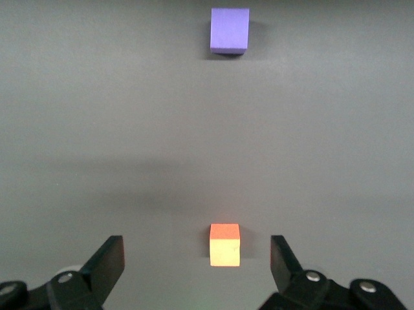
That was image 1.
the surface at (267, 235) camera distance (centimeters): 55.2
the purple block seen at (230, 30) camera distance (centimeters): 40.3
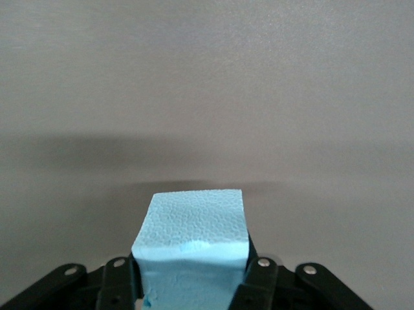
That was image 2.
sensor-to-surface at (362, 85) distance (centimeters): 22.3
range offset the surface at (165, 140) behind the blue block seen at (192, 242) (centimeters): 10.2
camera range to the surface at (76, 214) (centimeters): 23.3
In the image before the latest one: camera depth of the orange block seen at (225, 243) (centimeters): 49.6
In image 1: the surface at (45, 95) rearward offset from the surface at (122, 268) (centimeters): 35.1
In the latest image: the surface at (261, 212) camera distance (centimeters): 24.8
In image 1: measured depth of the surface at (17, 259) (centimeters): 60.6
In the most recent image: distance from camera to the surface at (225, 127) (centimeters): 22.3
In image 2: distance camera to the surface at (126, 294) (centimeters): 8.9
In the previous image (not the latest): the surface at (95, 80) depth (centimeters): 49.2
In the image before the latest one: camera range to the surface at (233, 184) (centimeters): 52.8
